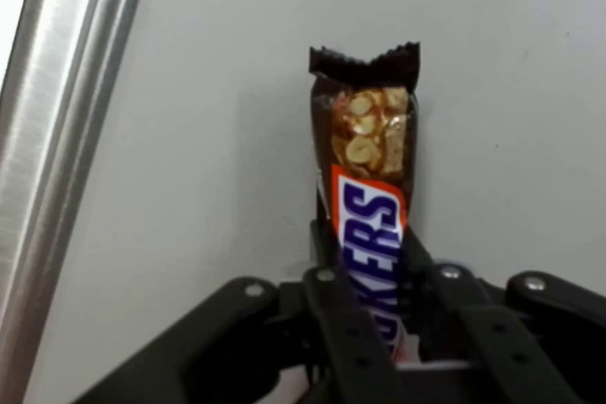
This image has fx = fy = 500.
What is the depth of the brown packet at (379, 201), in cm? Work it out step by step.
True size ≈ 2.5 cm
Endpoints: (322, 201), (410, 201)
Apparent size = 410 - 322 = 88 px
Depth = focal length * true size / apparent size = 500 * 2.5 / 88 = 14.2 cm
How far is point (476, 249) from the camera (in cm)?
18.3
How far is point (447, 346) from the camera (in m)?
0.110
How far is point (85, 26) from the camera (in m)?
0.163
